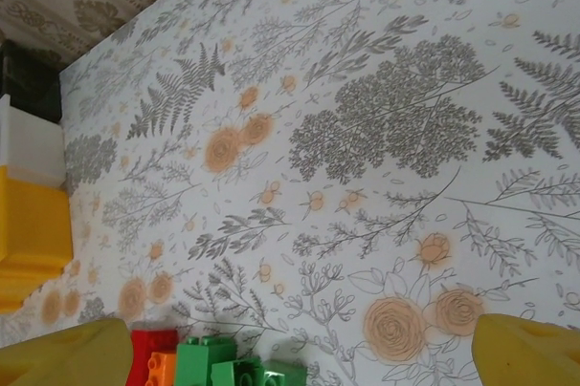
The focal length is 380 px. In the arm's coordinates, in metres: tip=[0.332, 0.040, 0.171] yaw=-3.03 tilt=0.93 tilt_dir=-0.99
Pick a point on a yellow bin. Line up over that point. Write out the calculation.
Yellow bin: pixel (25, 234)
Where the gripper would land: (439, 330)
Error right in the picture ≈ -0.408 m
Error up in the picture ≈ 0.104 m
Picture right, in the arm's axes = (cos(yaw), sin(yaw)) = (cos(-3.03), sin(-3.03)) = (-0.994, -0.111)
Picture up, in the arm's axes = (-sin(yaw), cos(yaw)) = (0.111, -0.994)
Move = error right × picture right + error up × picture up = -0.408 × (-0.994, -0.111) + 0.104 × (0.111, -0.994) = (0.417, -0.058) m
New position = tip + move = (0.332, 0.040) + (0.417, -0.058) = (0.749, -0.018) m
Length of the move = √(0.417² + (-0.058)²) = 0.421 m
Already lined up (within 0.02 m)? 0.421 ≥ 0.02, so no
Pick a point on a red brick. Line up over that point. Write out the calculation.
Red brick: pixel (151, 343)
Where the gripper would land: (439, 330)
Error right in the picture ≈ -0.219 m
Error up in the picture ≈ -0.007 m
Picture right, in the arm's axes = (cos(yaw), sin(yaw)) = (cos(-3.03), sin(-3.03)) = (-0.994, -0.111)
Picture up, in the arm's axes = (-sin(yaw), cos(yaw)) = (0.111, -0.994)
Move = error right × picture right + error up × picture up = -0.219 × (-0.994, -0.111) + (-0.007) × (0.111, -0.994) = (0.217, 0.031) m
New position = tip + move = (0.332, 0.040) + (0.217, 0.031) = (0.549, 0.071) m
Length of the move = √(0.217² + 0.031²) = 0.219 m
Already lined up (within 0.02 m)? 0.219 ≥ 0.02, so no
